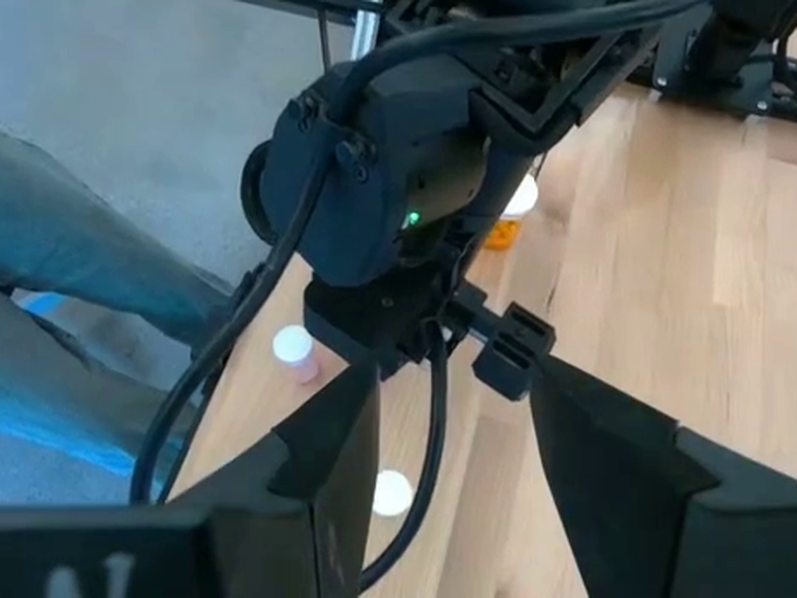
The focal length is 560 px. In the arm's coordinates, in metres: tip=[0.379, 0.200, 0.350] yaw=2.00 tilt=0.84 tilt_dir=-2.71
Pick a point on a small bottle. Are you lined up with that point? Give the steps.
Small bottle: at (294, 346)
Going straight down, the gripper lands at: (430, 519)
Error right in the picture ≈ -0.093 m
Error up in the picture ≈ 0.103 m
Picture right, in the arm's axes = (cos(yaw), sin(yaw)) = (cos(2.00), sin(2.00)) = (-0.416, 0.909)
Picture up, in the arm's axes = (-sin(yaw), cos(yaw)) = (-0.909, -0.416)
Move = error right × picture right + error up × picture up = -0.093 × (-0.416, 0.909) + 0.103 × (-0.909, -0.416) = (-0.055, -0.127) m
New position = tip + move = (0.379, 0.200) + (-0.055, -0.127) = (0.324, 0.073) m
Distance to move = √((-0.055)² + (-0.127)²) = 0.138 m
Lined up (within 0.02 m)? 0.138 ≥ 0.02, so no
